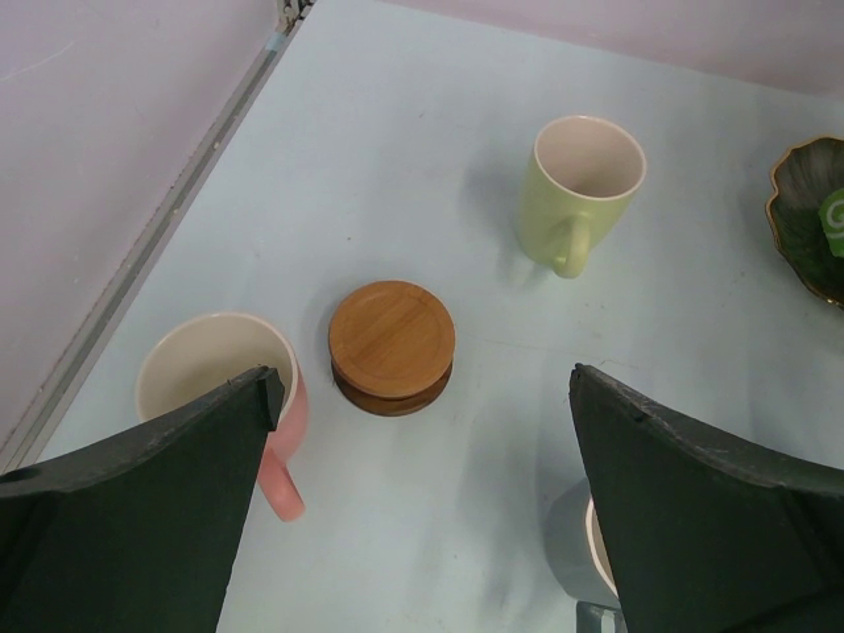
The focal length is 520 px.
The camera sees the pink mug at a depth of 0.307 metres.
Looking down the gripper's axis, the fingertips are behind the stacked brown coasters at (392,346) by 0.135 metres.
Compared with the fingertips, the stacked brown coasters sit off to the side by 0.022 metres left.
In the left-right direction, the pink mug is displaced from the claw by 0.126 metres left.
